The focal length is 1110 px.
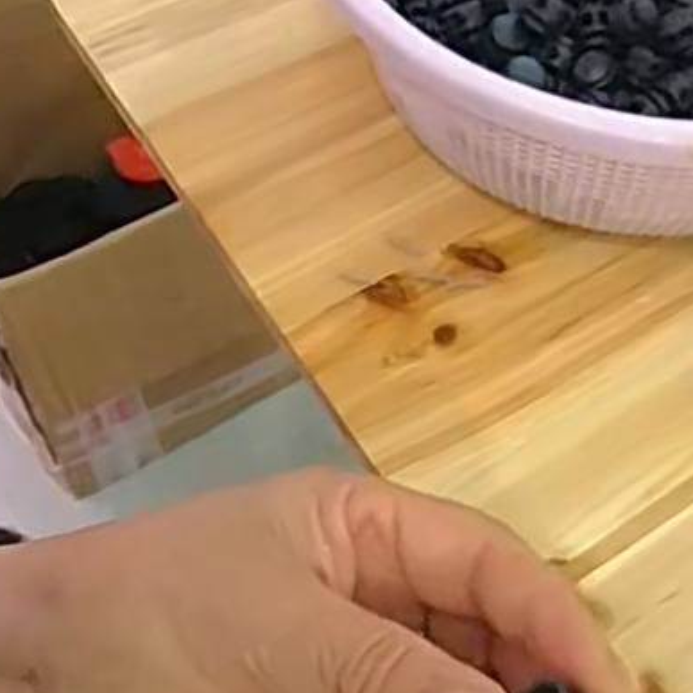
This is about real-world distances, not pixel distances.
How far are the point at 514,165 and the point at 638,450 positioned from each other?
11.5 cm

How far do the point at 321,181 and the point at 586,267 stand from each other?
0.118 m

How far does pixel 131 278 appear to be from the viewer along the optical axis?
97.5cm

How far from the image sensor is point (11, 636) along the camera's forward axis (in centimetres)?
25.1

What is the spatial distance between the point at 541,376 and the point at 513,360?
0.50 inches

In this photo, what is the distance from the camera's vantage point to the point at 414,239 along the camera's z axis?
1.491 feet

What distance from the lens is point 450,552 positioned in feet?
0.800

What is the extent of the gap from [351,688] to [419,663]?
0.014 meters

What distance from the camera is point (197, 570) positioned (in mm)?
232

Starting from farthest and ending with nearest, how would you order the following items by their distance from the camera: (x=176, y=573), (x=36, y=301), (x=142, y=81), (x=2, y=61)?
(x=2, y=61) > (x=36, y=301) > (x=142, y=81) > (x=176, y=573)

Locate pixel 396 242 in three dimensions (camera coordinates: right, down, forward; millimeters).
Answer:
(21, -43, 454)

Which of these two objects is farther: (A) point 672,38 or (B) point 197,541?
(A) point 672,38

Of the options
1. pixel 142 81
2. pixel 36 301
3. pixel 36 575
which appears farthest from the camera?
pixel 36 301

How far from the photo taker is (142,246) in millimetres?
959

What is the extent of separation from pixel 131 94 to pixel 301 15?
9.2 centimetres

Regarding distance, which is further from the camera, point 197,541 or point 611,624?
point 611,624

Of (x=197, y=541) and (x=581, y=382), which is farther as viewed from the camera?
(x=581, y=382)

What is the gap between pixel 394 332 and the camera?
16.92 inches

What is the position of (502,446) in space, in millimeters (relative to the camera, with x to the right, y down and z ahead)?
(57, 36, 401)

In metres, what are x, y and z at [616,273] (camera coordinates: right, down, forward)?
(0.110, -0.030, 0.444)

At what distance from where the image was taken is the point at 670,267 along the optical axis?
0.445m

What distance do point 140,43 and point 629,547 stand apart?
32.2 centimetres

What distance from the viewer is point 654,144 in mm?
350
